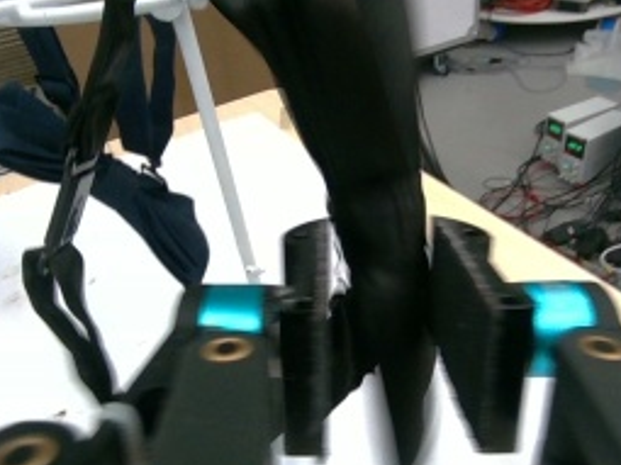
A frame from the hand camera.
[request] The spot at pixel column 468, row 3 and the strap located at column 371, row 232: which of them is farther from the lens? Reply in plain English.
[reply] The spot at pixel column 468, row 3 is further away.
[request] nearer the camera? the spot at pixel column 376, row 342 or the spot at pixel column 451, row 169
Reply in plain English.
[reply] Going with the spot at pixel column 376, row 342.
[request] Calculate the distance from the spot at pixel column 468, row 3 to the strap located at column 371, row 232. (Unit: cm) Reply in plain English.
[reply] roughly 274 cm
[request] Report the depth value at the spot at pixel column 588, row 239. (Unit: cm) Reply in plain English.
[reply] Looks like 135 cm.
[request] Check: the spot at pixel column 619, row 178 nearer than 100 cm to camera? True or false?
[reply] false
[request] what depth is the spot at pixel column 32, row 405 at
(Unit: cm) Reply in plain English.
[reply] The spot at pixel column 32, row 405 sits about 30 cm away.
[request] What's the distance from my viewpoint to the spot at pixel column 322, row 210, in cm? Reply in plain English.
[reply] That's 41 cm.
